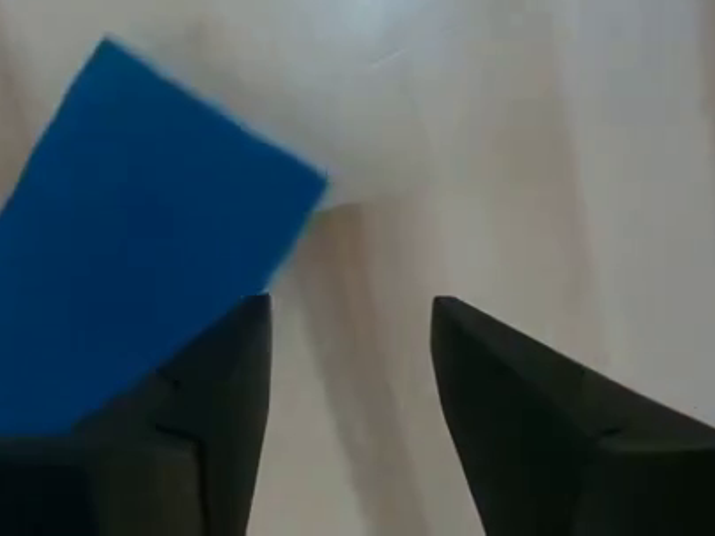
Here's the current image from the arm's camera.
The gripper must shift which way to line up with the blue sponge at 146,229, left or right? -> left
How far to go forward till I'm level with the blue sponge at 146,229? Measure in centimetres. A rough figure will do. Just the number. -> 3
